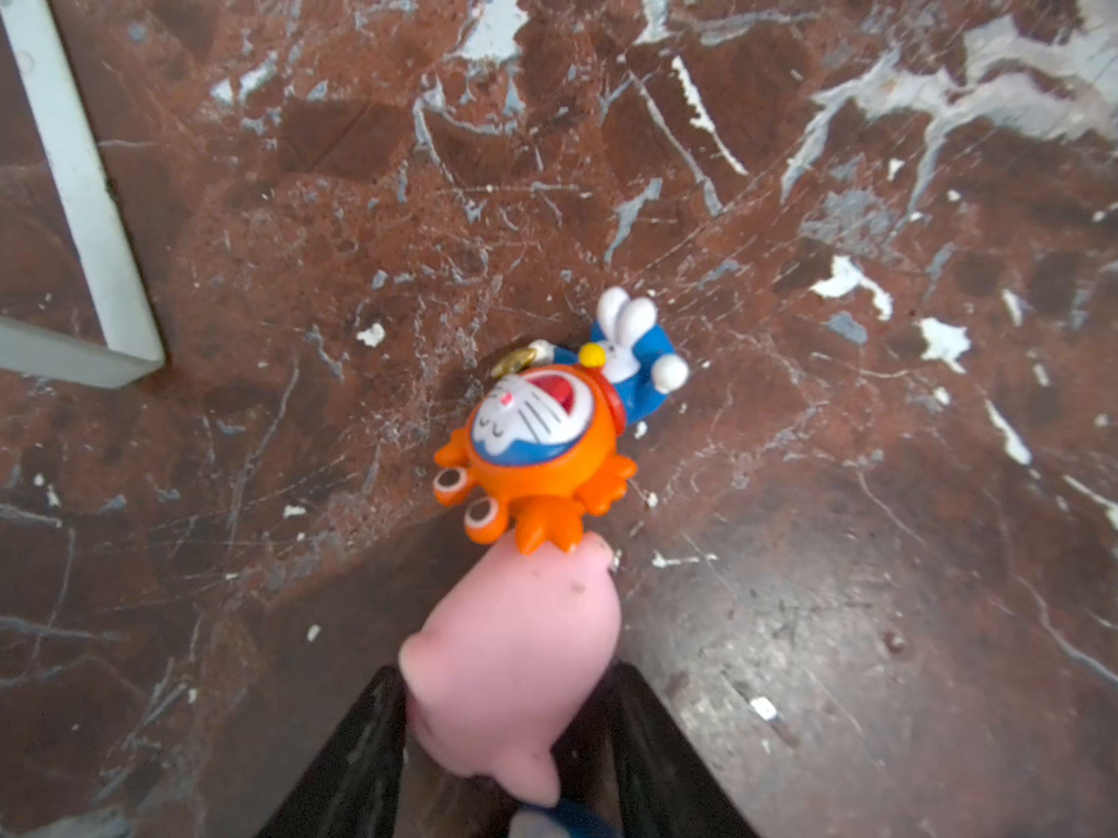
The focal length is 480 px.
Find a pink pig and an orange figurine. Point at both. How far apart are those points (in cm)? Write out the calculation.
Pink pig: at (506, 661), depth ≈ 8.1 cm
Orange figurine: at (534, 446), depth ≈ 8.0 cm
Difference across the image ≈ 3.4 cm
Depth difference = 8.1 − 8.0 = 0.1 cm
Straight-line distance = √(difference across the image² + depth difference²) = √(3.4² + 0.1²) = 3.4 cm
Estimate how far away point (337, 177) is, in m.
0.118
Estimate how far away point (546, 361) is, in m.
0.101
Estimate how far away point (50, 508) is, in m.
0.115
